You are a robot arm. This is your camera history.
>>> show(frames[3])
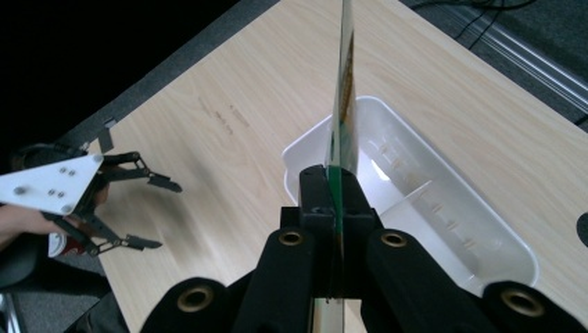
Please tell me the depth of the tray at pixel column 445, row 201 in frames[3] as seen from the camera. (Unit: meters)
0.340
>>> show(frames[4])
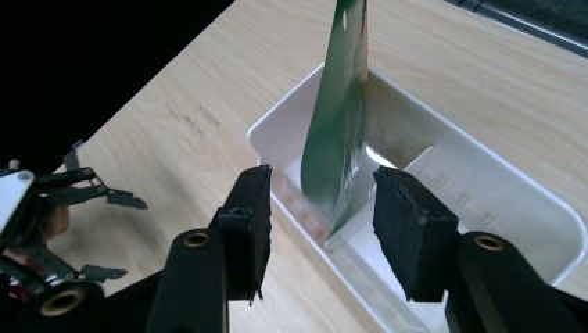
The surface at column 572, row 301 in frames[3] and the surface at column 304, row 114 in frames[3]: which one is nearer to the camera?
surface at column 572, row 301 in frames[3]
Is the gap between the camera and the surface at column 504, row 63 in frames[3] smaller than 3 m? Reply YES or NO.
YES
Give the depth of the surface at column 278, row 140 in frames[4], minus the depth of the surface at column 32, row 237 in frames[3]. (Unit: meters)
-0.114
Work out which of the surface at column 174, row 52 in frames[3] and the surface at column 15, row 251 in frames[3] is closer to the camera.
surface at column 15, row 251 in frames[3]
